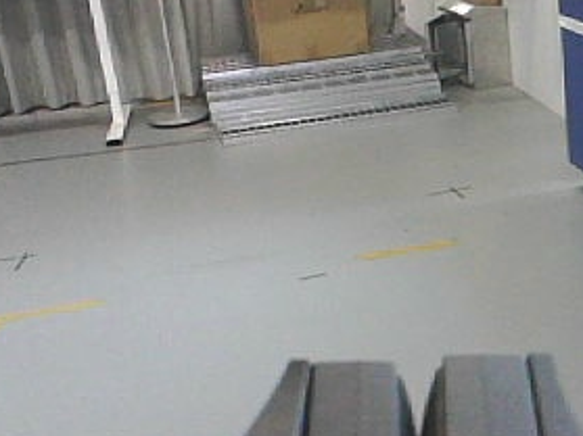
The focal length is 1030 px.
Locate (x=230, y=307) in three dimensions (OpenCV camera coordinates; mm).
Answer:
(-144, 218, 2557)

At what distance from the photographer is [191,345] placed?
2.392 metres

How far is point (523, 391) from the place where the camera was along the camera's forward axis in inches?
4.17

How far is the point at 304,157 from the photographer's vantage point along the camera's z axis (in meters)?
3.735

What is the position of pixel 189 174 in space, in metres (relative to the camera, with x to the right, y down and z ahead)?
(-0.360, -0.158, 3.736)

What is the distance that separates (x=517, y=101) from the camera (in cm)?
418.7

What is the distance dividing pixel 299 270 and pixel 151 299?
37.9cm

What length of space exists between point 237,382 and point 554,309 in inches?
28.50

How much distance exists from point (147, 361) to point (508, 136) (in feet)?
6.032

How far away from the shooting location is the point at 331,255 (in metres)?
2.790

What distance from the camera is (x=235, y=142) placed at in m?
4.050

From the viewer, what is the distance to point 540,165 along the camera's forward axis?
3309 millimetres

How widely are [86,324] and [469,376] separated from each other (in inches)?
99.67

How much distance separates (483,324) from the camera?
89.53 inches

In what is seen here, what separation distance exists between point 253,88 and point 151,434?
2.470 m

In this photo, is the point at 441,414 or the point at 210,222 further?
the point at 210,222

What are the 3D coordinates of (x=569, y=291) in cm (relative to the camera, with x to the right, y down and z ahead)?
(65.3, 17.4, 238.0)

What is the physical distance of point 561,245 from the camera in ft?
8.710

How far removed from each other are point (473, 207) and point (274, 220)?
599 mm
